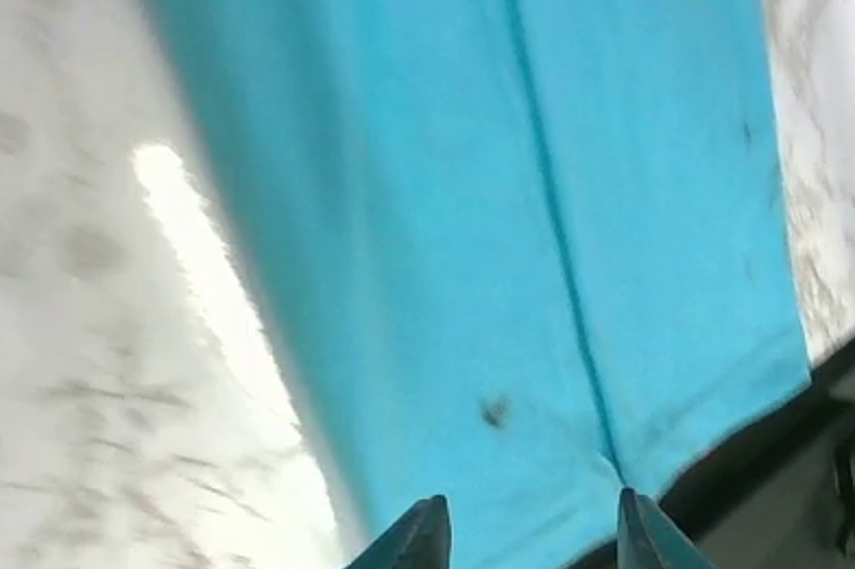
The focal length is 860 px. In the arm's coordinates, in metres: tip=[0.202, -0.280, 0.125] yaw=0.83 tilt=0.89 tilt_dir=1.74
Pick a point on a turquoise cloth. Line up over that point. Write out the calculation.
Turquoise cloth: pixel (485, 107)
Where the gripper would land: (282, 409)
Error right in the image ≈ 0.063 m
Error up in the image ≈ 0.084 m
Image right, in the arm's axes = (cos(yaw), sin(yaw)) = (cos(0.83), sin(0.83)) = (0.675, 0.738)
Image up, in the arm's axes = (-sin(yaw), cos(yaw)) = (-0.738, 0.675)
Move = error right × image right + error up × image up = 0.063 × (0.675, 0.738) + 0.084 × (-0.738, 0.675) = (-0.019, 0.103) m
New position = tip + move = (0.202, -0.280) + (-0.019, 0.103) = (0.183, -0.177) m
Distance to move = √((-0.019)² + 0.103²) = 0.105 m
Lined up before moving (within 0.02 m)? 0.105 ≥ 0.02, so no
